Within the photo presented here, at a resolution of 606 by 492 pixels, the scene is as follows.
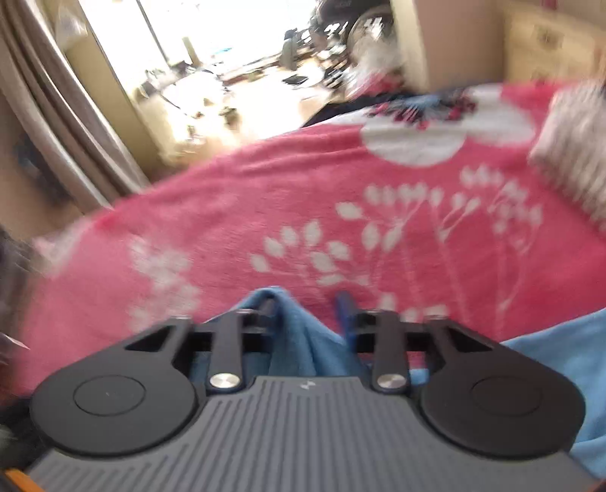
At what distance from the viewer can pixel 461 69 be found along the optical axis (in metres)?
0.96

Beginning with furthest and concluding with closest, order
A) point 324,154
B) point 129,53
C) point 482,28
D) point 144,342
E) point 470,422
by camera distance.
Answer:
point 129,53, point 482,28, point 324,154, point 144,342, point 470,422

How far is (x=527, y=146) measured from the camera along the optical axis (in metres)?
0.18

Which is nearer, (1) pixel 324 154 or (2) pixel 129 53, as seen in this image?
(1) pixel 324 154

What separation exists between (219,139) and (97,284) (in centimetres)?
177.3

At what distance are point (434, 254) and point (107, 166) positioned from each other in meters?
1.55

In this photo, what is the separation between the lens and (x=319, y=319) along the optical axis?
0.14 meters

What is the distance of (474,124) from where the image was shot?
215 millimetres

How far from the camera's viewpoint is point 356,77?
133.4 centimetres

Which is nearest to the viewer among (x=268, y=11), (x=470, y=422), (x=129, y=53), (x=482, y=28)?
(x=470, y=422)

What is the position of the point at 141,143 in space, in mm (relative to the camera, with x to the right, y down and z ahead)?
(-1065, -612, 1486)

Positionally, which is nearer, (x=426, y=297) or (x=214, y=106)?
(x=426, y=297)

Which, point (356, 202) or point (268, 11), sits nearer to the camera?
point (356, 202)

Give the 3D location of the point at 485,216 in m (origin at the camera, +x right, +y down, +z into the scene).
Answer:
(0.110, -0.015, 0.153)

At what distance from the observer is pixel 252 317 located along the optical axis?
3.67 inches

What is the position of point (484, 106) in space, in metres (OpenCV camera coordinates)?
(0.183, -0.140, 0.230)

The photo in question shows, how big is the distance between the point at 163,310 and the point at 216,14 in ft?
9.73

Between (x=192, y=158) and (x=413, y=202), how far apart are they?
1.84 m

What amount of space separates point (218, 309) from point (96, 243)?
0.819 feet

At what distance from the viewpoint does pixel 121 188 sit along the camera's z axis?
1.29 meters

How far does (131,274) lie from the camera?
0.22 m

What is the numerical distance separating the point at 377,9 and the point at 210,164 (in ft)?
4.82

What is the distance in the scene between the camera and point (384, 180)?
19.9 centimetres
